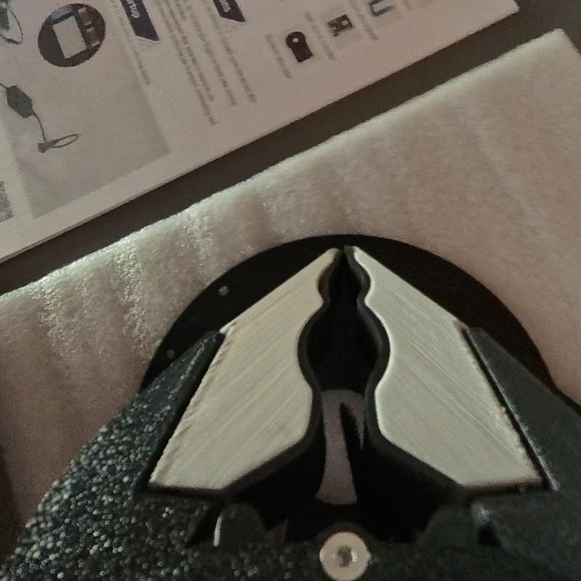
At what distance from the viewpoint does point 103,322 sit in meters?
0.184

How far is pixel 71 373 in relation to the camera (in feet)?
0.602

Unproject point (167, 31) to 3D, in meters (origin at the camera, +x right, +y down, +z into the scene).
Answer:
(-0.057, -0.124, 0.210)

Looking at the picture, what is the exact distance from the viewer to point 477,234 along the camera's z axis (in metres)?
0.154

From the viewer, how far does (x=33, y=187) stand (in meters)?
0.209

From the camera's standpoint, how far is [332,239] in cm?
16.5

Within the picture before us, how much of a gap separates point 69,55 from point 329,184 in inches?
5.82

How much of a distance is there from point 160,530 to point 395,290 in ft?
0.242

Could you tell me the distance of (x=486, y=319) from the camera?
5.69 inches

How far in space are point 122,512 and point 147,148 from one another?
0.171 meters

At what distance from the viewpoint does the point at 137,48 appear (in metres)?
0.212

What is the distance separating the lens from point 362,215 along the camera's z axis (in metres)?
0.167

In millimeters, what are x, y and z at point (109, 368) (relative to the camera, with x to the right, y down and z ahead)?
(-71, 32, 180)

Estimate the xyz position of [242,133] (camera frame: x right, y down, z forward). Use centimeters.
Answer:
(-2.0, -7.1, 19.0)

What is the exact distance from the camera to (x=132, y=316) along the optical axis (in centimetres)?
18.2

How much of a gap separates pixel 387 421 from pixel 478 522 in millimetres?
21
